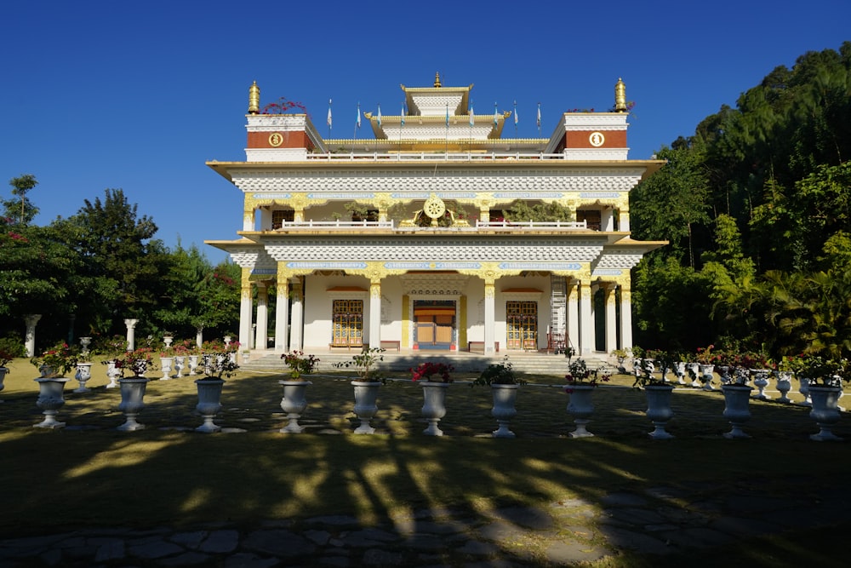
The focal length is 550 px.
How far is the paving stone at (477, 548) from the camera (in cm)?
360.2
